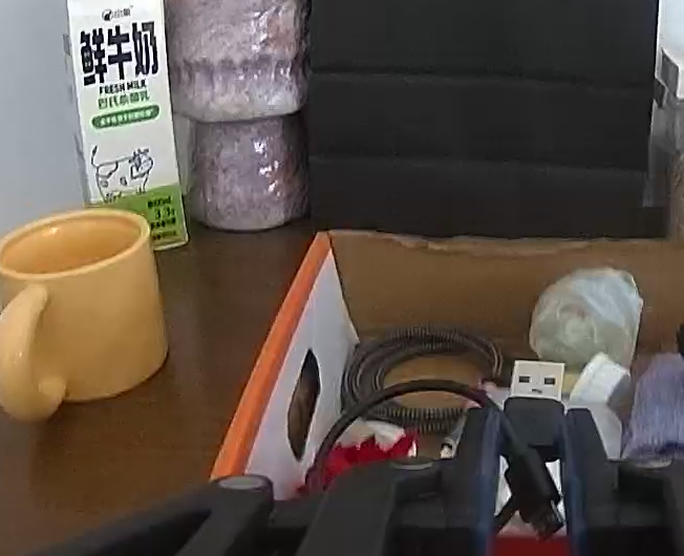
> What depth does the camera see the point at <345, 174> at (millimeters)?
591 mm
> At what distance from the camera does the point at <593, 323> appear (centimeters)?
36.0 cm
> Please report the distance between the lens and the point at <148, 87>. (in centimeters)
54.8 cm
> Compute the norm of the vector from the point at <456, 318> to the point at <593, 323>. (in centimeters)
9.0 cm
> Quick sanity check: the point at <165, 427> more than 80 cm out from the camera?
No
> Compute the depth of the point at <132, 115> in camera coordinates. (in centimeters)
55.0 cm
